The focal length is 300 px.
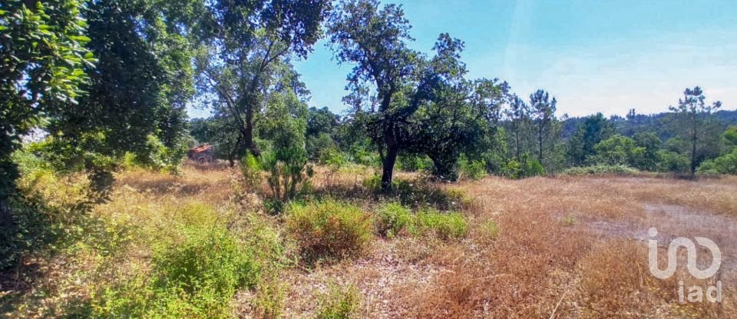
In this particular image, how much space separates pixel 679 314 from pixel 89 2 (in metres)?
7.91

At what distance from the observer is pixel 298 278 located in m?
3.94

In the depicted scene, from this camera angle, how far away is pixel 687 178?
71.7ft

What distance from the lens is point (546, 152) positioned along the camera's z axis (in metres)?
35.6

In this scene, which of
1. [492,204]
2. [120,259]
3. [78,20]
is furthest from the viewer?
[492,204]

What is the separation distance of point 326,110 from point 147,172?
116 ft

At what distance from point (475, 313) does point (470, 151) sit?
740 centimetres

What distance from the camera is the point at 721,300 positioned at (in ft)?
10.3

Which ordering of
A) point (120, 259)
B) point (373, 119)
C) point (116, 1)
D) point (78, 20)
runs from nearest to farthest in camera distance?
1. point (78, 20)
2. point (120, 259)
3. point (116, 1)
4. point (373, 119)

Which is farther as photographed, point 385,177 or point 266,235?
point 385,177

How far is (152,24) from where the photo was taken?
16.0ft

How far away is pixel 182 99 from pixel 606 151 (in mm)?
47135

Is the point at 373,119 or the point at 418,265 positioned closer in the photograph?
the point at 418,265

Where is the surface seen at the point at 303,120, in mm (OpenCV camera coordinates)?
(-3825, -2308, 17812)

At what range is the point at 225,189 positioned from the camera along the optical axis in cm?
857

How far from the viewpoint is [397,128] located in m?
10.2

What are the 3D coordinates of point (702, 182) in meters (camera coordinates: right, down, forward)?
(20.52, 1.41, 18.55)

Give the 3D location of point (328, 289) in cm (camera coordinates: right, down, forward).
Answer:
(-49, 157, 366)

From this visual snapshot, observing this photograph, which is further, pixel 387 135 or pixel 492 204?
pixel 387 135

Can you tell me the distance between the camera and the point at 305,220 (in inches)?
202

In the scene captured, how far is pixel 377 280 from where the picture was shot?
3.98 metres

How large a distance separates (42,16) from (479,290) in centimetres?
522

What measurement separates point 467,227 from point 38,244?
6.28 m
